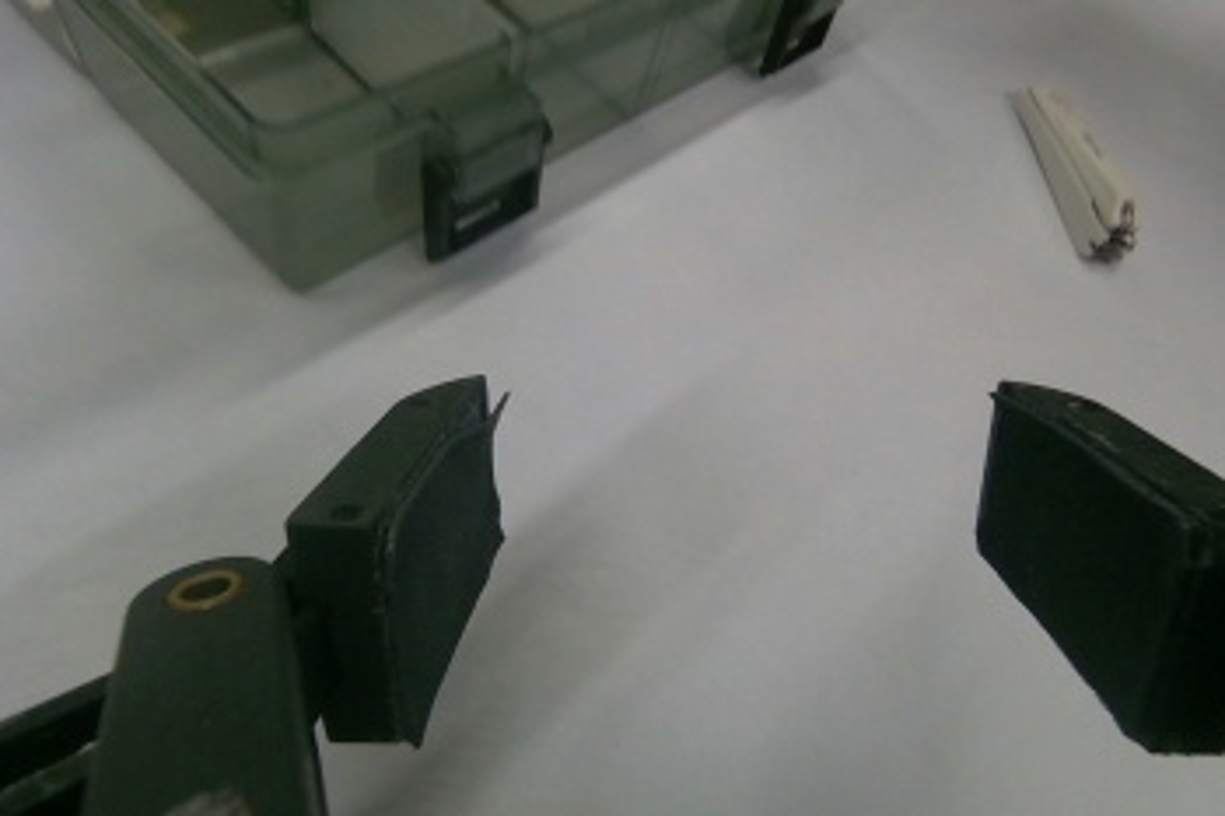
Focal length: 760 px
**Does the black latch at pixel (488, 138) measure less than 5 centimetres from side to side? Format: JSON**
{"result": true}

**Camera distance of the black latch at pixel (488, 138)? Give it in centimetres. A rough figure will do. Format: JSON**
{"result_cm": 13}

